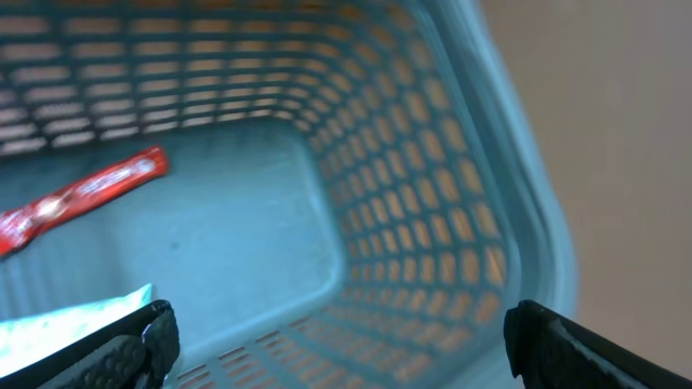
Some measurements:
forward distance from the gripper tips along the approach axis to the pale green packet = 12.3 cm.
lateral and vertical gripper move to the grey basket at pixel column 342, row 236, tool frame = Left 0.6 cm, then down 15.8 cm.
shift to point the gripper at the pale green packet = Left 24.0 cm, then down 14.4 cm.
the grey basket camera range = 42.3 cm.
